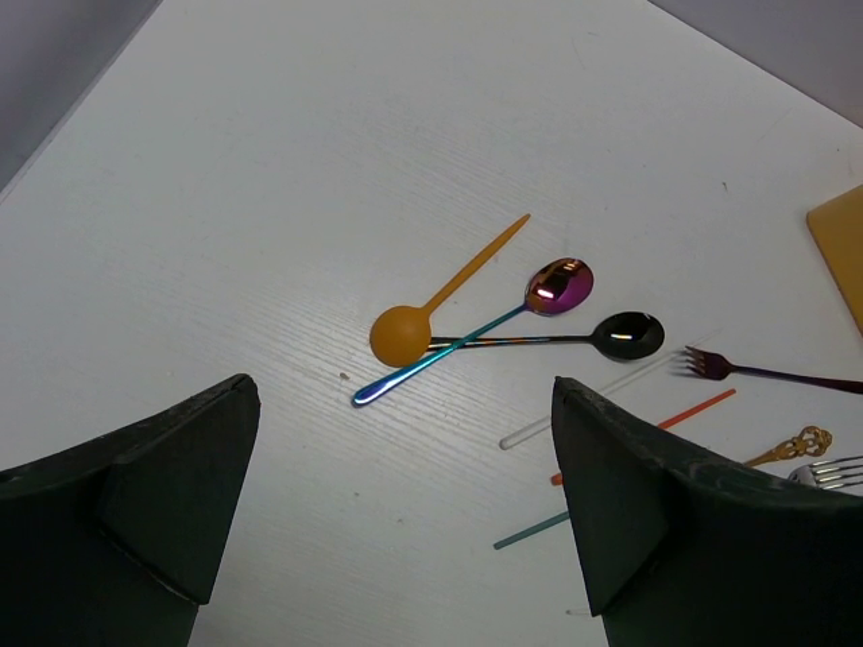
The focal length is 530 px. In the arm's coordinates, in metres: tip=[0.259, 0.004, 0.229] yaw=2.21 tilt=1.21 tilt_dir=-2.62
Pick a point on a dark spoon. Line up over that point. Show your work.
Dark spoon: at (627, 336)
Spot straight below the gripper: (321, 449)
Error right in the picture ≈ 0.227 m
Error up in the picture ≈ 0.089 m
Picture right, in the arm's axes = (cos(yaw), sin(yaw)) = (cos(2.21), sin(2.21)) = (-0.597, 0.803)
Picture up, in the arm's axes = (-sin(yaw), cos(yaw)) = (-0.803, -0.597)
Move = error right × picture right + error up × picture up = 0.227 × (-0.597, 0.803) + 0.089 × (-0.803, -0.597) = (-0.207, 0.129) m
New position = tip + move = (0.259, 0.004) + (-0.207, 0.129) = (0.052, 0.133) m
Distance to move = √((-0.207)² + 0.129²) = 0.244 m
Lined up before moving (within 0.02 m)? 0.244 ≥ 0.02, so no
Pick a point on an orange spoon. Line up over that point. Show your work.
Orange spoon: at (399, 336)
Spot straight below the gripper: (321, 449)
Error right in the picture ≈ 0.048 m
Error up in the picture ≈ 0.079 m
Picture right, in the arm's axes = (cos(yaw), sin(yaw)) = (cos(2.21), sin(2.21)) = (-0.597, 0.803)
Picture up, in the arm's axes = (-sin(yaw), cos(yaw)) = (-0.803, -0.597)
Move = error right × picture right + error up × picture up = 0.048 × (-0.597, 0.803) + 0.079 × (-0.803, -0.597) = (-0.092, -0.009) m
New position = tip + move = (0.259, 0.004) + (-0.092, -0.009) = (0.167, -0.005) m
Distance to move = √((-0.092)² + (-0.009)²) = 0.092 m
Lined up before moving (within 0.02 m)? 0.092 ≥ 0.02, so no
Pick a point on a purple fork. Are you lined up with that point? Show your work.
Purple fork: at (708, 364)
Spot straight below the gripper: (321, 449)
Error right in the picture ≈ 0.316 m
Error up in the picture ≈ 0.075 m
Picture right, in the arm's axes = (cos(yaw), sin(yaw)) = (cos(2.21), sin(2.21)) = (-0.597, 0.803)
Picture up, in the arm's axes = (-sin(yaw), cos(yaw)) = (-0.803, -0.597)
Move = error right × picture right + error up × picture up = 0.316 × (-0.597, 0.803) + 0.075 × (-0.803, -0.597) = (-0.249, 0.209) m
New position = tip + move = (0.259, 0.004) + (-0.249, 0.209) = (0.010, 0.213) m
Distance to move = √((-0.249)² + 0.209²) = 0.325 m
Lined up (within 0.02 m)? 0.325 ≥ 0.02, so no
